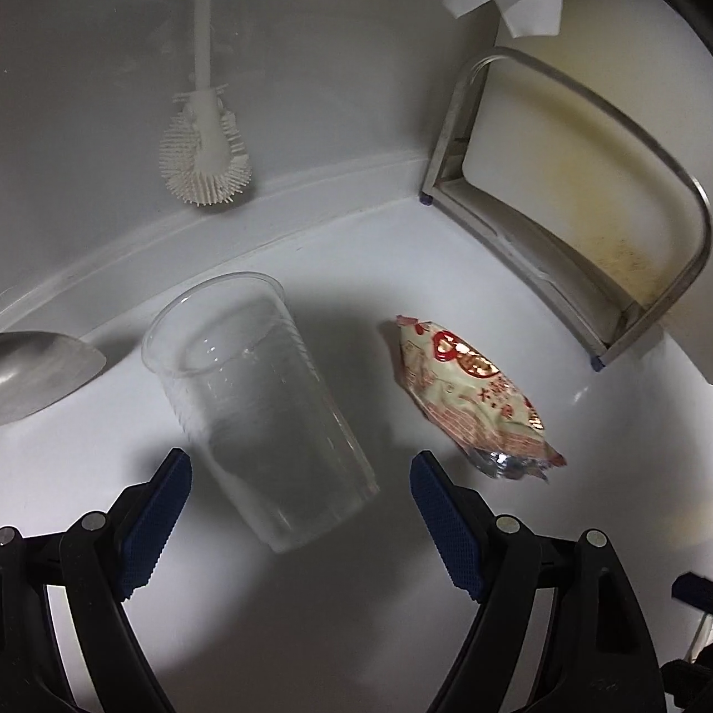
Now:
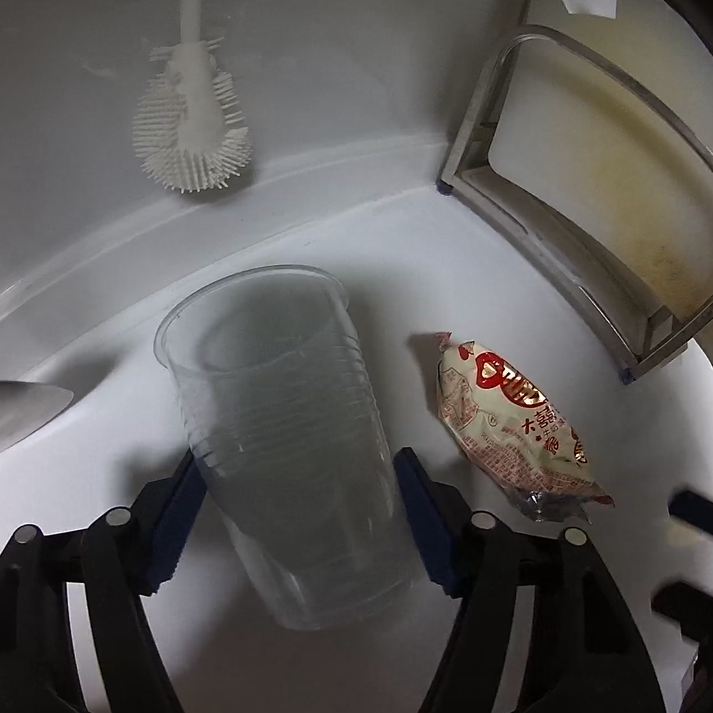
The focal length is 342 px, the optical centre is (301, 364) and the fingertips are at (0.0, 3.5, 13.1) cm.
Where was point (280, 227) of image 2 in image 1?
[277, 235]
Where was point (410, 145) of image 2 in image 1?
[393, 162]
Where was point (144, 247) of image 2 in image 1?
[166, 248]
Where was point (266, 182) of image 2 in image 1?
[264, 197]
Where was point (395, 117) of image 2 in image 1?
[377, 138]
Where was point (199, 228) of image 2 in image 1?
[209, 235]
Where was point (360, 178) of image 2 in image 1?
[346, 192]
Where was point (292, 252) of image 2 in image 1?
[285, 256]
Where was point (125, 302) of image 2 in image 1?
[148, 293]
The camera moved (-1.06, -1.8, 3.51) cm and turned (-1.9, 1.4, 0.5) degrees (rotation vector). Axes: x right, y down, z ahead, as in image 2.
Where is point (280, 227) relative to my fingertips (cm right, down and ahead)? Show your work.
Same point in image 1: (277, 235)
Lens distortion: small
Without the rotation = (277, 235) rotated by (1.9, -1.4, -0.5) degrees = (267, 222)
Disparity in x = 267 - 280 = -13 px
Pixels from centre = 267 - 301 = -34 px
Depth = (focal length * move right - pixels from centre * move ahead) / disparity = (342 * (-1.06) - (-34) * 3.51) / (-13) = (-362.52 - (-119.34)) / (-13) = -243.18 / (-13) = 18.7 cm
Right of the camera ≈ -1.2 cm
Down from the camera ≈ -8.0 cm
Offset = (right, down, depth) - fingertips = (-1.2, -8.0, 18.7) - (0.0, 3.5, 13.1) = (-1.2, -11.5, 5.6) cm
Would closing now pinch that exact spot? no
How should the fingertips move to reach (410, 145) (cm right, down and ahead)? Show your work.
Same point in image 1: (393, 162)
Lens distortion: too large to triangulate
Depth ≈ 19.4 cm
Right of the camera ≈ 7.6 cm
Down from the camera ≈ -15.2 cm
Offset = (right, down, depth) - fingertips = (7.6, -15.2, 19.4) - (0.0, 3.5, 13.1) = (7.6, -18.7, 6.3) cm
Would closing now pinch that exact spot? no
